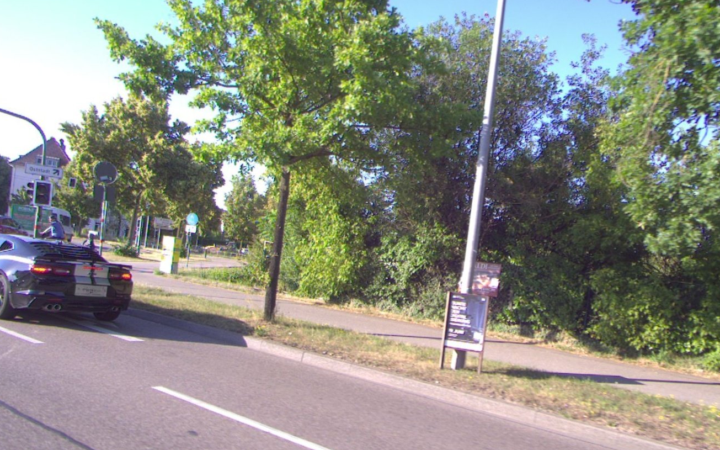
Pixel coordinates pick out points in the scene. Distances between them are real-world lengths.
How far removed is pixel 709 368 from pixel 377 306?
353 inches

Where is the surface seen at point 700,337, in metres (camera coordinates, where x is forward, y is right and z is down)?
(10.58, 7.20, 2.24)

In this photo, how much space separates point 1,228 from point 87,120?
7375mm

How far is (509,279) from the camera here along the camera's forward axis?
1369 centimetres

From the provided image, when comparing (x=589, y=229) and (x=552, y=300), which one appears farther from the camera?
(x=552, y=300)

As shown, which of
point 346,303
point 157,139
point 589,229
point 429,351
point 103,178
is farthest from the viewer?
point 157,139

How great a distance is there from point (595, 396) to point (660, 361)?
14.2 feet

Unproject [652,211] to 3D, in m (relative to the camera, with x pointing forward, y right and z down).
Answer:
(8.60, 4.86, -0.24)

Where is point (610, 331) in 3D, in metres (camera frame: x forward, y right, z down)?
(11.58, 5.66, 2.27)

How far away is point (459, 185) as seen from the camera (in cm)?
1556

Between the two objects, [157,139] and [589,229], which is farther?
[157,139]

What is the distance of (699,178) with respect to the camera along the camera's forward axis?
8659mm

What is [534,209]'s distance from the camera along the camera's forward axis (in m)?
14.1

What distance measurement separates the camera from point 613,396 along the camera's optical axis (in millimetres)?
7737

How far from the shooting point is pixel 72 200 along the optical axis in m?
75.3

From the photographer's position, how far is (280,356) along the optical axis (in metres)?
9.17

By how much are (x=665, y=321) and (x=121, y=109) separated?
3112 cm

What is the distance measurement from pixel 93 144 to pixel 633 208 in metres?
30.7

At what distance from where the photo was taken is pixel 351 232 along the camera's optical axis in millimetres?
17075

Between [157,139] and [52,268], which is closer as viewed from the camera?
[52,268]

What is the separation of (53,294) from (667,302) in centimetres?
1132

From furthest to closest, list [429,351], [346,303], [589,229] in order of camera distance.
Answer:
[346,303], [589,229], [429,351]

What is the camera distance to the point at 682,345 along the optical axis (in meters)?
10.8
